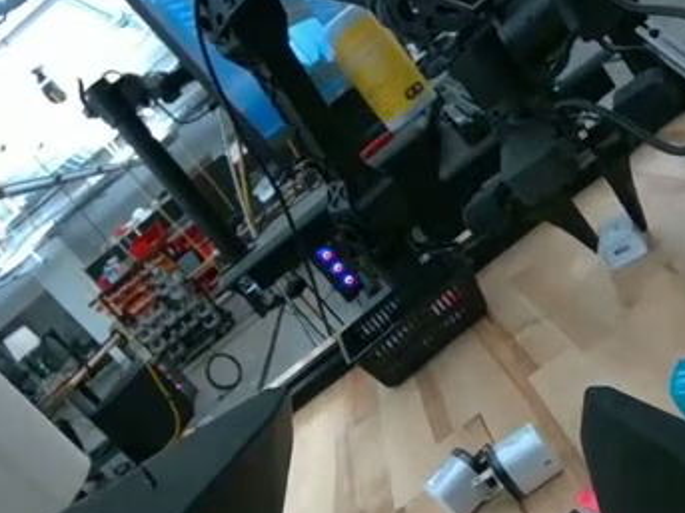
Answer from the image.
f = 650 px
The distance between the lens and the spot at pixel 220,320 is 4.28 meters.
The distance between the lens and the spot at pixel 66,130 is 4.00 meters.
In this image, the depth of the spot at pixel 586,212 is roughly 0.66 meters.
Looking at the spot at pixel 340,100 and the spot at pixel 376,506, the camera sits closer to the spot at pixel 376,506.
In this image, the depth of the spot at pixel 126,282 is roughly 4.14 meters.
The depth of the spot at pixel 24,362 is 4.07 meters.
